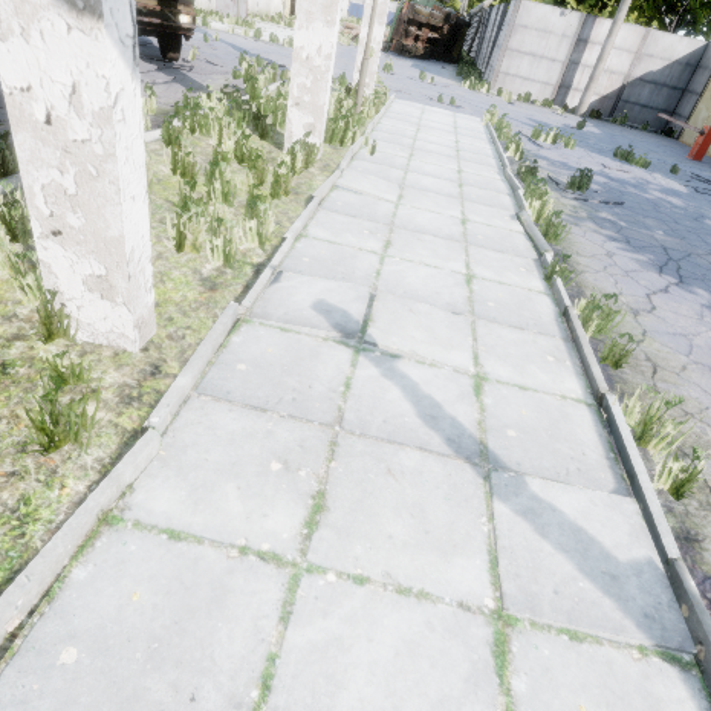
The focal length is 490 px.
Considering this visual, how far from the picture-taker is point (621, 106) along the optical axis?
23.5 meters

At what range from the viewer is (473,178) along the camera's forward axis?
9.46 metres

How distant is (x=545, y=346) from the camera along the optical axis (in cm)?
463

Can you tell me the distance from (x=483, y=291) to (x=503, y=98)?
20.6 metres

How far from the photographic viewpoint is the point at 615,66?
22.7 meters

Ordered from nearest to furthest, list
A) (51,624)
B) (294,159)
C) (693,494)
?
(51,624), (693,494), (294,159)

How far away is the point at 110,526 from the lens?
7.75ft

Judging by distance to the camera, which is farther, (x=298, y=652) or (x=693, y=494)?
(x=693, y=494)

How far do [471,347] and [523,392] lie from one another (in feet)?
2.08

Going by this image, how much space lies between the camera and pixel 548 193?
753cm

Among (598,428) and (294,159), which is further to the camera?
(294,159)

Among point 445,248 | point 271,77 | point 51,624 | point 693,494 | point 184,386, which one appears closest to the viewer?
point 51,624

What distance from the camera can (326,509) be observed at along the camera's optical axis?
267 centimetres

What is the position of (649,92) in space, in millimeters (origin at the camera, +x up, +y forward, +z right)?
(12223, 23071, 13661)

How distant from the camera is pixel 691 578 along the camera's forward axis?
258cm

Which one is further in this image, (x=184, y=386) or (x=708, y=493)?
(x=708, y=493)

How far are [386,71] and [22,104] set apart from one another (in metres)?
23.0

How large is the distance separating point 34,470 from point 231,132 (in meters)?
6.81

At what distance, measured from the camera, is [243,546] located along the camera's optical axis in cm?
241

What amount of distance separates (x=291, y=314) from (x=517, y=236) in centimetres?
434

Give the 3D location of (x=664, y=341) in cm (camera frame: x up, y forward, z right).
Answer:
(14, 519, 327)

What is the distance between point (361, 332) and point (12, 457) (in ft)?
8.52

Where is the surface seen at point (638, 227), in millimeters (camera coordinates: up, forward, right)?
(2291, 8818, 5060)
